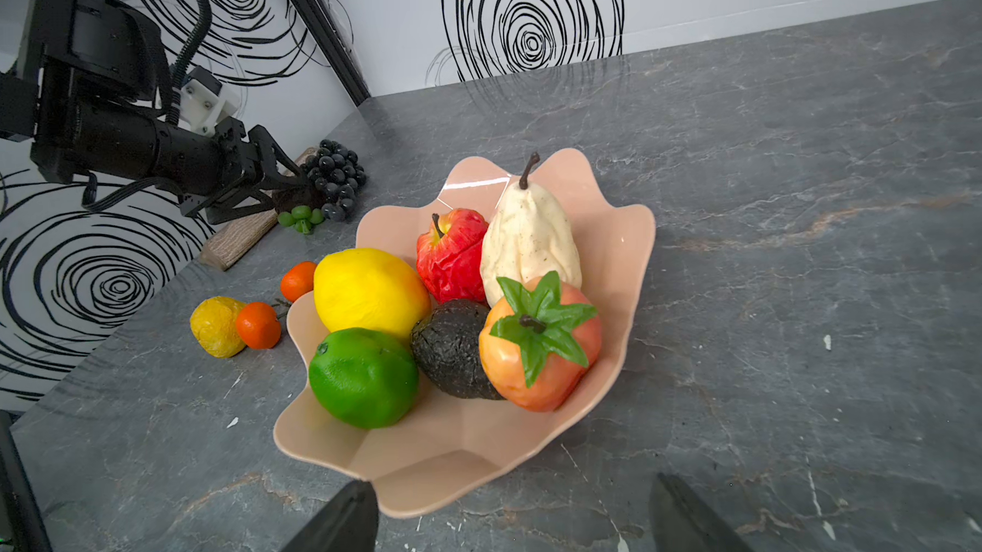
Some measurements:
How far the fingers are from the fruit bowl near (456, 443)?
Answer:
0.125 meters in a straight line.
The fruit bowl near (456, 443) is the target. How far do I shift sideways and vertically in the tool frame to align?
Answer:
It's 0.030 meters to the left and 0.083 meters down.
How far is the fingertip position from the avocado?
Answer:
It's 0.126 meters.
